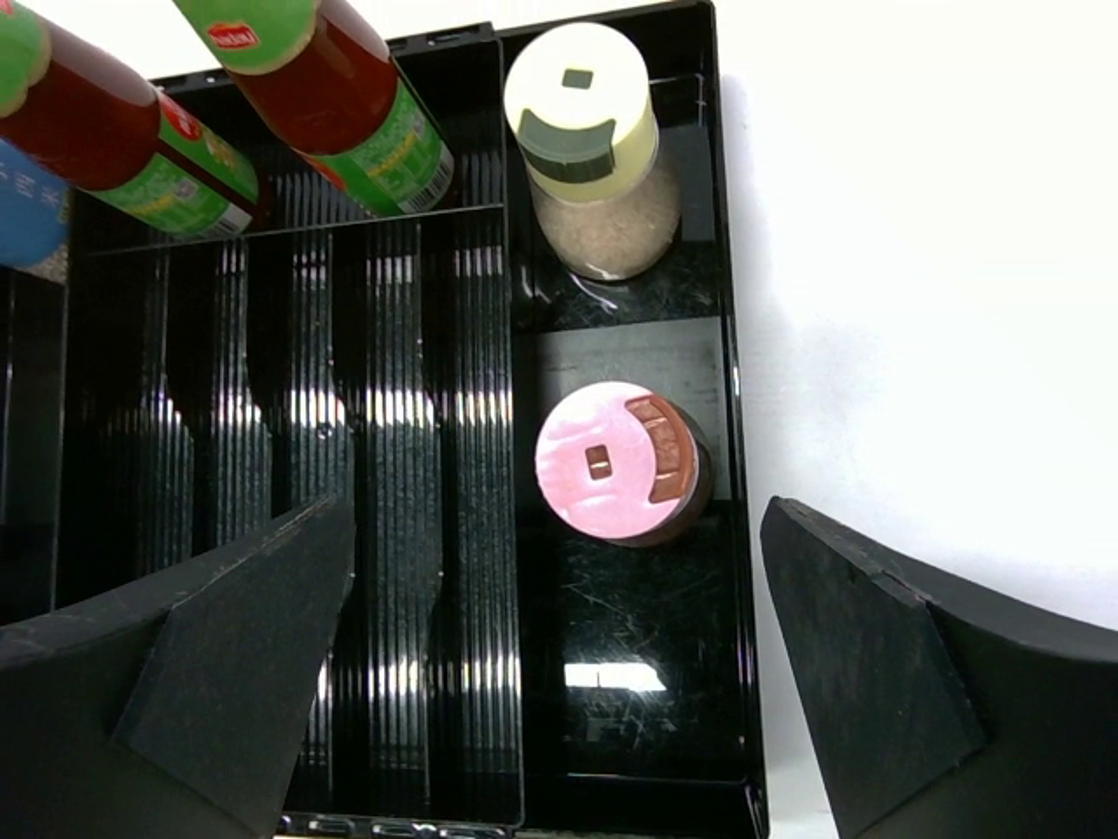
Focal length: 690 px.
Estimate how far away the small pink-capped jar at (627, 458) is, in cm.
20.0
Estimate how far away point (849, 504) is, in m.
0.289
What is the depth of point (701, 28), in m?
0.286
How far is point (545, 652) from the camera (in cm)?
30.1
